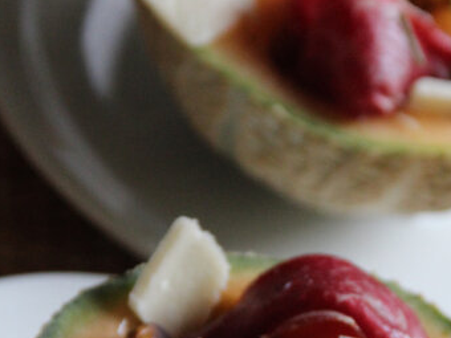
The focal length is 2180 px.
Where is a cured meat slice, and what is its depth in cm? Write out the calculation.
Position in the image: (311, 320)
Opposite edges: (204, 328), (414, 314)
Size in pixels = sqrt((414 - 204)^2 + (328 - 314)^2) = 210 px
Physical size ≈ 4.7 cm
Depth = focal length * physical size / size in pixels = 2180 * 4.7 / 210 = 48.8 cm
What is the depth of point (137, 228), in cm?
60.6
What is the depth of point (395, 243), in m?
0.647
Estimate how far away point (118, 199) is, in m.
0.615
